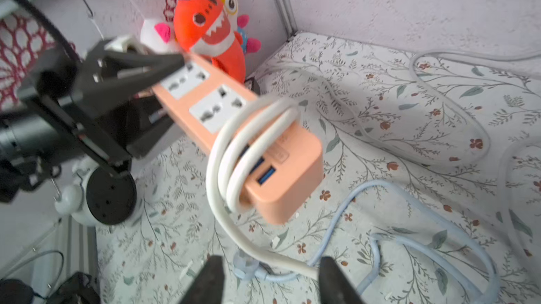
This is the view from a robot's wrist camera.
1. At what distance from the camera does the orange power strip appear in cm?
17.1cm
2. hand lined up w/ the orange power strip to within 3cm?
no
